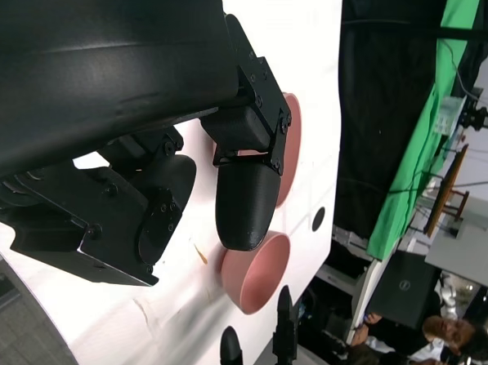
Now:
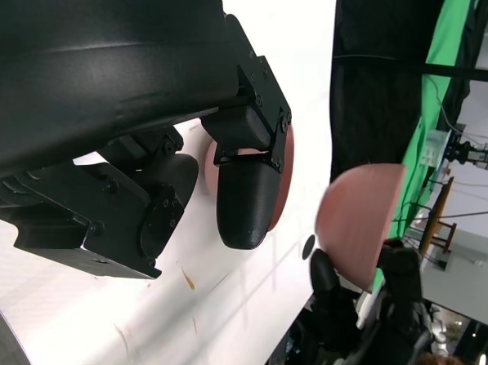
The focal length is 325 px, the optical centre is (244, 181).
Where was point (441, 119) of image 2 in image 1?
[456, 85]
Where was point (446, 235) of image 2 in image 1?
[458, 203]
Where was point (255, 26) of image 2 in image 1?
out of view
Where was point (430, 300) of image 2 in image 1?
[440, 267]
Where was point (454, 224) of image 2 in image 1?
[466, 193]
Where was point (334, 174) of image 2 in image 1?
[344, 146]
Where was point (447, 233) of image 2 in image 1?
[459, 201]
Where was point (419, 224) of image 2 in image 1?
[431, 193]
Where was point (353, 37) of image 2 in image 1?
[364, 0]
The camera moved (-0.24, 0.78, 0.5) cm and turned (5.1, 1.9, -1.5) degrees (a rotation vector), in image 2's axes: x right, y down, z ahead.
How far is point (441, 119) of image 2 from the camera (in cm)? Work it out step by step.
In image 1: (456, 85)
Lens distortion: small
With the camera's turn undone = (456, 85) rotated by (-5.1, -1.9, 1.5) degrees = (439, 123)
Parallax in y = 123 - 119 = 4 px, too small to triangulate
Estimated depth ≈ 111.1 cm
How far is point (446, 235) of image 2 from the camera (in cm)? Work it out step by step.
In image 1: (458, 203)
Lens distortion: small
With the camera's turn undone = (458, 203) rotated by (-5.1, -1.9, 1.5) degrees = (444, 237)
Parallax in x = 444 - 446 = -2 px, too small to triangulate
Estimated depth ≈ 129.6 cm
